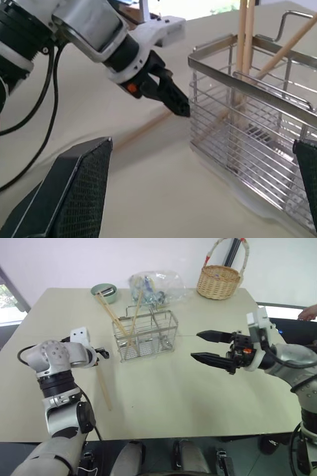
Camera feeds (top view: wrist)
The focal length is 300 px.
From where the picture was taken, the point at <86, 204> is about 0.074 meters away.
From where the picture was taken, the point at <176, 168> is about 0.364 meters away.
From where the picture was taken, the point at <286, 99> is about 0.225 meters away.
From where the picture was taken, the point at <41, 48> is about 0.305 meters away.
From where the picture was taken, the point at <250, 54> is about 0.337 meters away.
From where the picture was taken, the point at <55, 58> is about 0.353 meters away.
